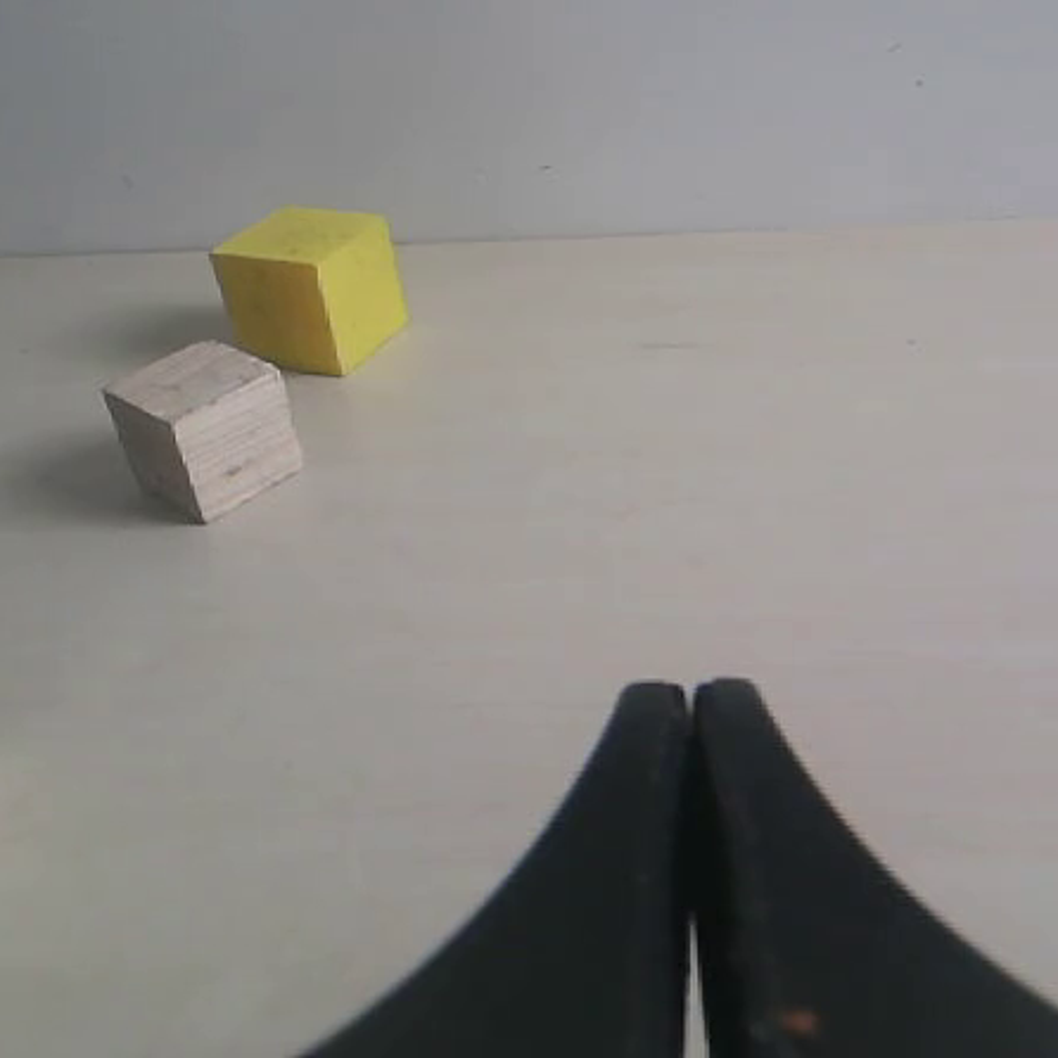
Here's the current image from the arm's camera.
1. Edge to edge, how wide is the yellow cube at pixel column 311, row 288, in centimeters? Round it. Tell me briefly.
For the yellow cube at pixel column 311, row 288, the width is 8 cm.
